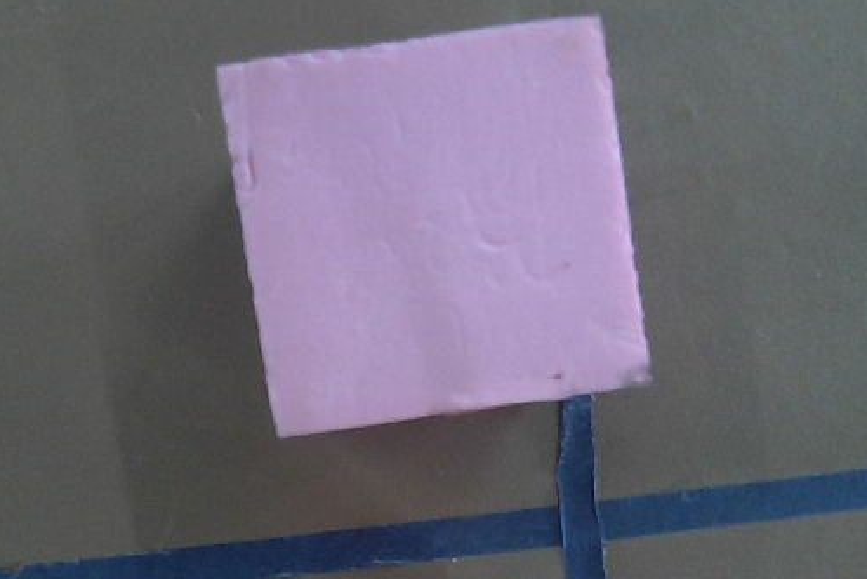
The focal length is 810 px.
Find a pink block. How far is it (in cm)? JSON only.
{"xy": [431, 193], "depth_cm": 12.8}
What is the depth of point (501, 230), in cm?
12.9
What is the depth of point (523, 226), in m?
0.129
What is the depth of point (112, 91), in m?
0.183
